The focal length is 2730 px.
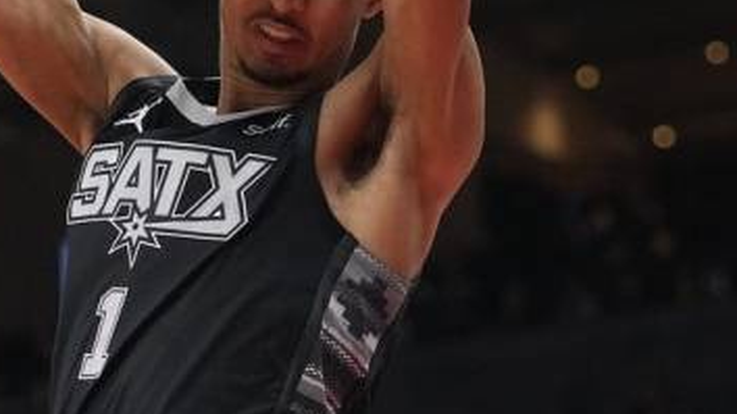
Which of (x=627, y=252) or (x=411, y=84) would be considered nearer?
(x=411, y=84)

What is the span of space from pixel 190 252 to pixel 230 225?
62 millimetres

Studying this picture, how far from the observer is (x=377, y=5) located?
12.1ft

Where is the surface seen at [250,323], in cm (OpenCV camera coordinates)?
(-15, 15, 343)

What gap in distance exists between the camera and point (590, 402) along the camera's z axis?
18004 mm

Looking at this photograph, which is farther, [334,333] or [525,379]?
[525,379]

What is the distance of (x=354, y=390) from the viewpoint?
3488 mm

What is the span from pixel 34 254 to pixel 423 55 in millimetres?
20547

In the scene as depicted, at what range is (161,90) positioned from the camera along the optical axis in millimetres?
3761

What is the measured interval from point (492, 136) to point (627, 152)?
2629 millimetres

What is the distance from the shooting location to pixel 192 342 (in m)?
3.43

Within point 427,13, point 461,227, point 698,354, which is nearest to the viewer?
point 427,13

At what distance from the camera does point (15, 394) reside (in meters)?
20.2

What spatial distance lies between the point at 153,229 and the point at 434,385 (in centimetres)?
1507

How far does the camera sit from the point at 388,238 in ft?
11.4

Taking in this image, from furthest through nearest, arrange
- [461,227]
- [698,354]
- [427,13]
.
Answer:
[461,227] > [698,354] > [427,13]

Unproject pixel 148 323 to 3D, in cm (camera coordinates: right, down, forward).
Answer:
(-28, 15, 347)

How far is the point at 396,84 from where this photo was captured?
11.3 feet

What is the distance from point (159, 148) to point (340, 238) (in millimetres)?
295

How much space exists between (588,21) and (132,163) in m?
19.1

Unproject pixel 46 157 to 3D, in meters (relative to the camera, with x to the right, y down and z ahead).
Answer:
(-2.81, -0.44, 23.79)

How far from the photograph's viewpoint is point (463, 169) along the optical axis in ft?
11.5

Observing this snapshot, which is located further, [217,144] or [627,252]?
[627,252]
